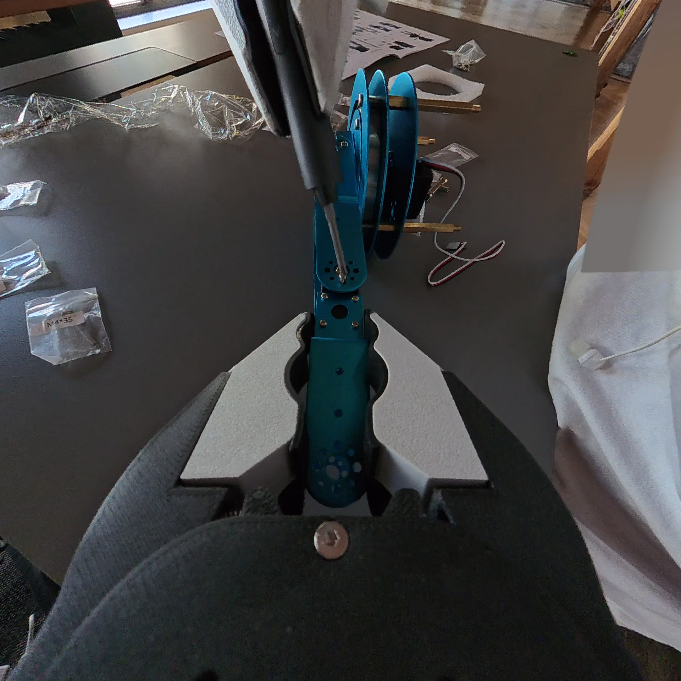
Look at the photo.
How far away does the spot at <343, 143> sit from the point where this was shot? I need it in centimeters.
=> Approximately 18.6 centimeters.
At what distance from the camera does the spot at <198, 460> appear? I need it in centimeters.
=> 6.8 centimeters, roughly.
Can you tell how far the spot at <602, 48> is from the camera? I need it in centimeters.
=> About 406.5 centimeters from the camera.
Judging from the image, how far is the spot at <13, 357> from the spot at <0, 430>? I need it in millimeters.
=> It's about 49 millimeters.
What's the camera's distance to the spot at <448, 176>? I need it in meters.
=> I'd estimate 0.343 meters.
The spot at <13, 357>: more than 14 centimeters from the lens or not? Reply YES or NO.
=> YES.
